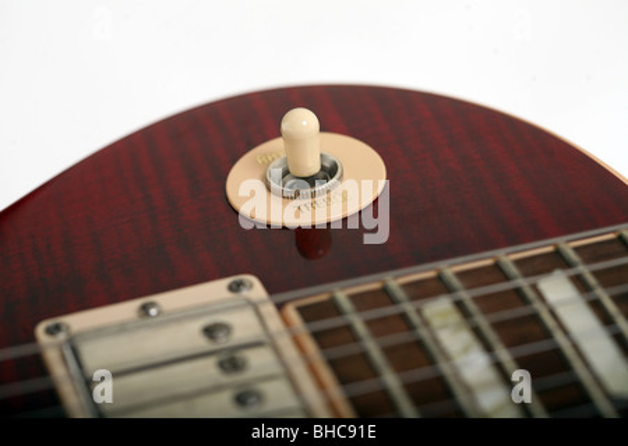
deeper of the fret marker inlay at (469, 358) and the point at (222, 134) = The point at (222, 134)
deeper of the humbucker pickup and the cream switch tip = The cream switch tip
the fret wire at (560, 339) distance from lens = 9 inches
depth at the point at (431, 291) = 9 inches
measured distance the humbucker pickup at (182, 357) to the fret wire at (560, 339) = 3 inches
